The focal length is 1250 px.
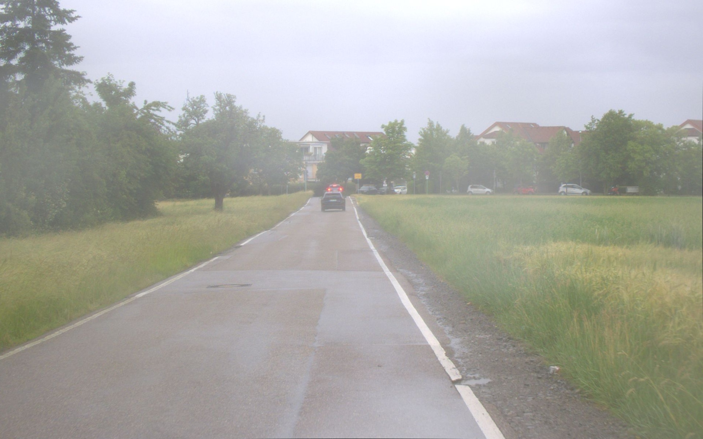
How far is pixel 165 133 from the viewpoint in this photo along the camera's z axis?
7200cm

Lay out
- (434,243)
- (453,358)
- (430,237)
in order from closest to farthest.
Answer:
(453,358) < (434,243) < (430,237)

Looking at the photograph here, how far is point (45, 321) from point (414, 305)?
4887 millimetres

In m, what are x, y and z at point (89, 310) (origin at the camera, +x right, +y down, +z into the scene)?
(-3.83, 1.39, 18.50)

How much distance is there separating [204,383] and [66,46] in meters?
48.7

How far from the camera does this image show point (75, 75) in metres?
58.4

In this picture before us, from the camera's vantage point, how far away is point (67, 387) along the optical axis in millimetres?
10323

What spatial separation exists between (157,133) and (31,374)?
5981 cm

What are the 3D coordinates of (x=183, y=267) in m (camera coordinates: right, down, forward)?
(-3.67, 1.15, 27.84)

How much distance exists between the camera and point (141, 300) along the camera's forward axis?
19.3 m

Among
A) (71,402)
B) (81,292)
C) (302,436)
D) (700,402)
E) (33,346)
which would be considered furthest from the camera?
(81,292)

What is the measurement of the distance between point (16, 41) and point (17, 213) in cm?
1282

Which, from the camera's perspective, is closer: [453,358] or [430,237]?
[453,358]

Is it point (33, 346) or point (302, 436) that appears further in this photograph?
point (33, 346)

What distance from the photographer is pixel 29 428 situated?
8365 millimetres

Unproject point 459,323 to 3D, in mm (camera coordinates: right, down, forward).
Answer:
(1290, 1260, 14638)

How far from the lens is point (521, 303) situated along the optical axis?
15.1m

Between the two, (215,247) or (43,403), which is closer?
(43,403)

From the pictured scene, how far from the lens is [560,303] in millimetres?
12387

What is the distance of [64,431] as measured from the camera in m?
8.28

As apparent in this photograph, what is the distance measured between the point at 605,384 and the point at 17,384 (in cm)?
486

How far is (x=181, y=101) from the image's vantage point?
227ft

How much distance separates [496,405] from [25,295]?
22.6ft
